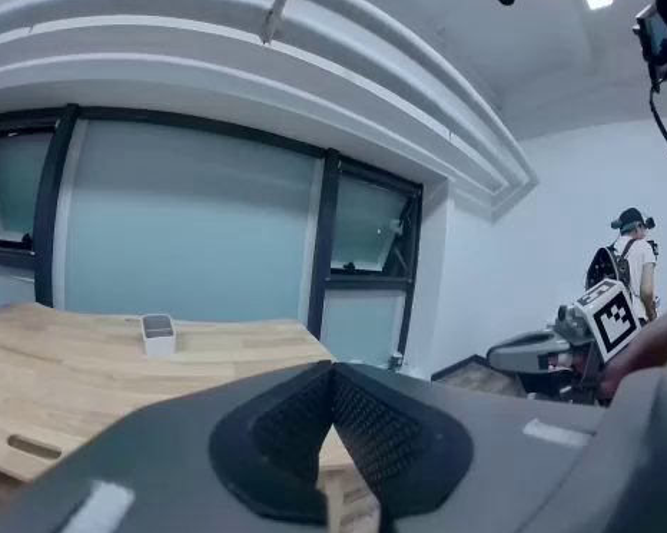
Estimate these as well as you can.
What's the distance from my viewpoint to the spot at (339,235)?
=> About 180 centimeters
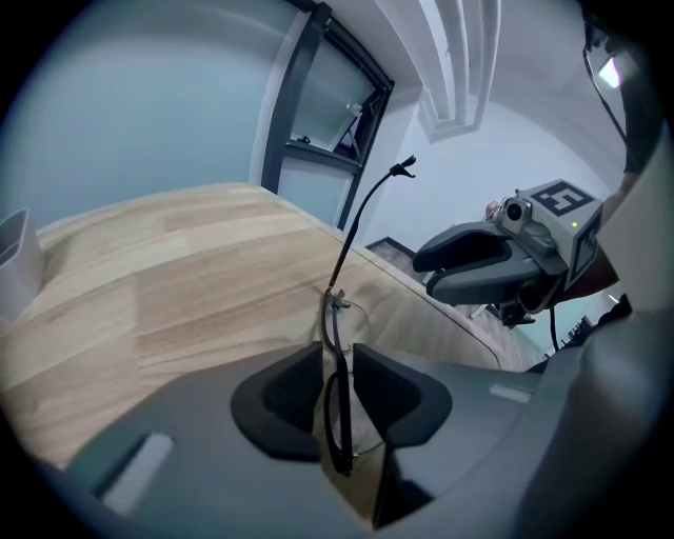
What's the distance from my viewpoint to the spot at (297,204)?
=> About 121 centimeters
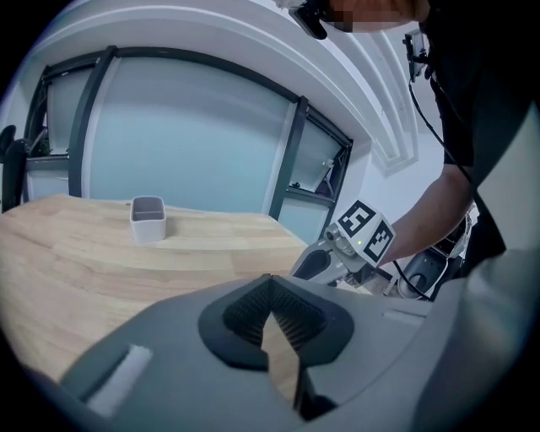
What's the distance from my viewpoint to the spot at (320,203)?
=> About 158 centimeters
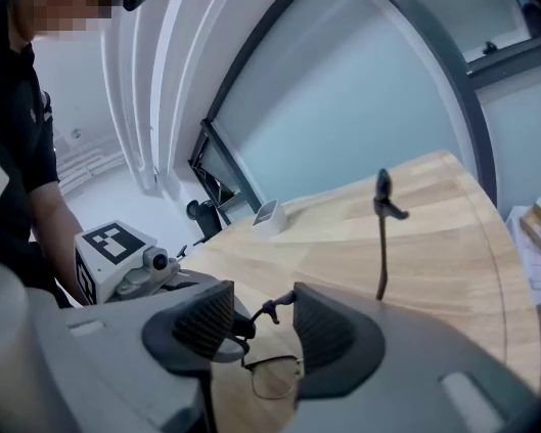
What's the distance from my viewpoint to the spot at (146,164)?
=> About 179 centimeters
